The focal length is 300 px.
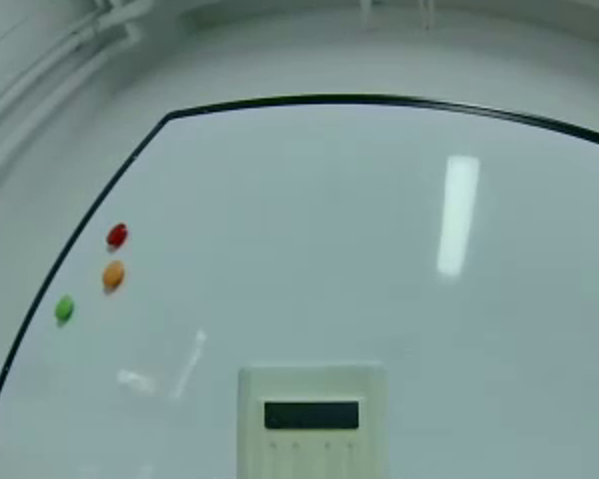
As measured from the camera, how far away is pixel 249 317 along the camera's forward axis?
8.53 inches

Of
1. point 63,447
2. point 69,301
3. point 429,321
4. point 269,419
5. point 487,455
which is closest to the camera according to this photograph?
point 269,419

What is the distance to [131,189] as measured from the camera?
39.9 cm

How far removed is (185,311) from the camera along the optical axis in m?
0.24

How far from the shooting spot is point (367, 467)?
0.245 feet

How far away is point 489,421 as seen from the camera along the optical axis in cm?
12.6

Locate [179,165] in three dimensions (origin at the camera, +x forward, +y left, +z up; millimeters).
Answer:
(388, 151, 98)

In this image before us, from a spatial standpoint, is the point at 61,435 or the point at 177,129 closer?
the point at 61,435

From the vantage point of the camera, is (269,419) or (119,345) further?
(119,345)

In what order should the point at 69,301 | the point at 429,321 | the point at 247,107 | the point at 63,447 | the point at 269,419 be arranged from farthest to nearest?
the point at 247,107
the point at 69,301
the point at 63,447
the point at 429,321
the point at 269,419

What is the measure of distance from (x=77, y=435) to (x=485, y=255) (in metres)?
0.37

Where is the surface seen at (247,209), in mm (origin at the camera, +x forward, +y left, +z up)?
(290, 48, 29)

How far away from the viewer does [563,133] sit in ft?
0.81

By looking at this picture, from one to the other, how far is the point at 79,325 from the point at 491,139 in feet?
1.48

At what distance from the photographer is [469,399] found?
137 mm

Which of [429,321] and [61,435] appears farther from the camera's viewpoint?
[61,435]

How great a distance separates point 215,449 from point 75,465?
15.6 cm

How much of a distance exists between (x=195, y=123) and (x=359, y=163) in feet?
0.94

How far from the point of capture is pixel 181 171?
0.38m

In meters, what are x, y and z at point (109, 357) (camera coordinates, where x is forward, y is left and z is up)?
(0.239, 0.177, -0.097)

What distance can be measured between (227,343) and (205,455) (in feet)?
0.27

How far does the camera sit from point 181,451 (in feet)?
0.55

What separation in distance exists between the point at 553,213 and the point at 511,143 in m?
0.09
